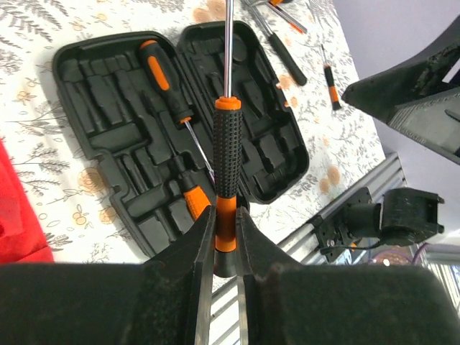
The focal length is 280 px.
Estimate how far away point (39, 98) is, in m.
0.267
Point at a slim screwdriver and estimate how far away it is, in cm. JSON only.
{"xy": [155, 59], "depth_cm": 31.0}
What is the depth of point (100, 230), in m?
0.281
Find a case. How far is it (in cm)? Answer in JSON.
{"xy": [113, 107], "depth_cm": 28.2}
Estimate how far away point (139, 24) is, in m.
0.343
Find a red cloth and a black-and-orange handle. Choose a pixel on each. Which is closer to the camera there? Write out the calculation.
Red cloth: pixel (23, 242), depth ~ 22.6 cm
Black-and-orange handle: pixel (227, 115), depth ~ 11.7 cm
Comparison: 11.7 < 22.6
Answer: black-and-orange handle
